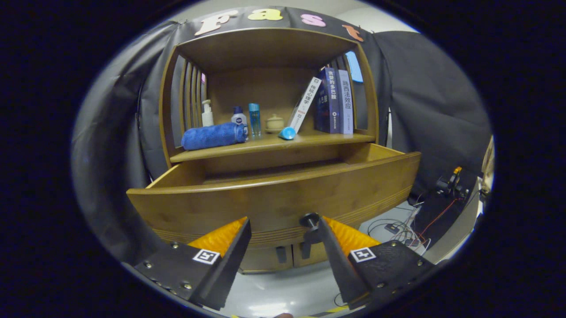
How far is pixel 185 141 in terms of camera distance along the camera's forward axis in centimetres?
30.0

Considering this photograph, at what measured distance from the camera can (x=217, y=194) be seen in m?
0.141

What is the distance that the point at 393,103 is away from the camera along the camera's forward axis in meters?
0.835

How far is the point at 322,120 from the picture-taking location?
505mm

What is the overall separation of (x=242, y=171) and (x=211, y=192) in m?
0.342

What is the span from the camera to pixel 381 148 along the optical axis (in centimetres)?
30.6

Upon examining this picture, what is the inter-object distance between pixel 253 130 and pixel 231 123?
18.3 centimetres

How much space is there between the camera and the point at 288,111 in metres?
0.615

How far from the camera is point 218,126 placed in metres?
0.332

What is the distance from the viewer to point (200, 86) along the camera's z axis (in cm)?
41.1

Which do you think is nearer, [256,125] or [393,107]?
[256,125]

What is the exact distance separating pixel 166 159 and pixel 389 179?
449mm

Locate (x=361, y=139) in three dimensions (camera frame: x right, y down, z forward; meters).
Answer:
(0.195, -0.077, 0.338)

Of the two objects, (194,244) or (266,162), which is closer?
(194,244)

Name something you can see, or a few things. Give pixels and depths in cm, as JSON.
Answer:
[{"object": "drawer", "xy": [273, 198], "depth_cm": 15.5}, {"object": "rolled blue towel", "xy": [212, 136], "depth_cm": 31.6}, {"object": "small lidded jar", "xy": [275, 123], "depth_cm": 51.6}, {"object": "wooden cabinet", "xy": [265, 88], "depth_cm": 55.6}]

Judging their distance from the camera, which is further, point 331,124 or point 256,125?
point 256,125

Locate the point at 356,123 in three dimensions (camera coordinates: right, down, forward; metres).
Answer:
(0.231, -0.160, 0.421)

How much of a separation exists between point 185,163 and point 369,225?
1.110 metres
